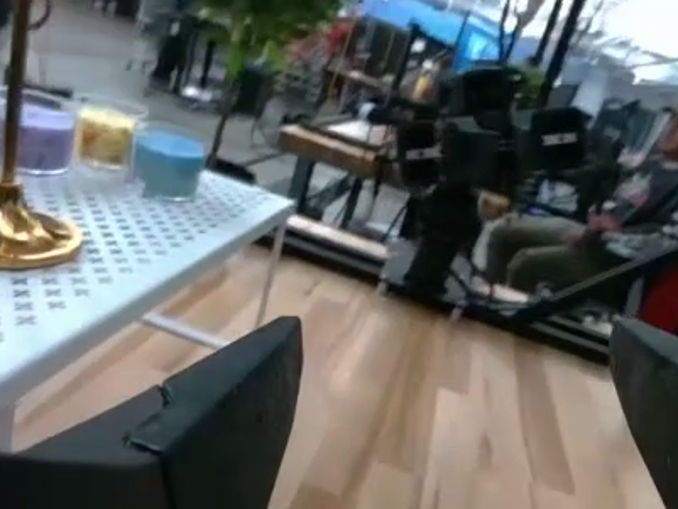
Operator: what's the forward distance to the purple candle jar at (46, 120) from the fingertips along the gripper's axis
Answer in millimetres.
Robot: 283 mm
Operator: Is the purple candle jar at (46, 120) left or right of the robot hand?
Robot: Left
